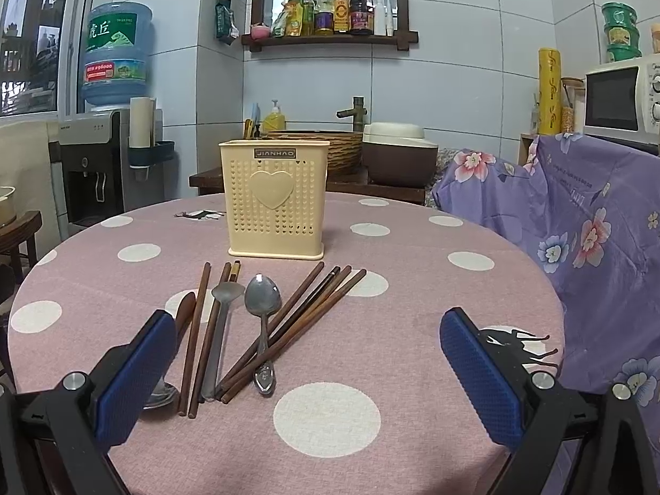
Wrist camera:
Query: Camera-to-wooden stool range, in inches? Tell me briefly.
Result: Estimated at 19.8 inches.
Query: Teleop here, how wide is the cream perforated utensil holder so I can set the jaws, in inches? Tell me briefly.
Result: It measures about 5.1 inches.
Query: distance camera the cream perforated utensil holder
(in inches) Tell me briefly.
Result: 16.3 inches.
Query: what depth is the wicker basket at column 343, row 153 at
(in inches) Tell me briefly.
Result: Approximately 41.8 inches.
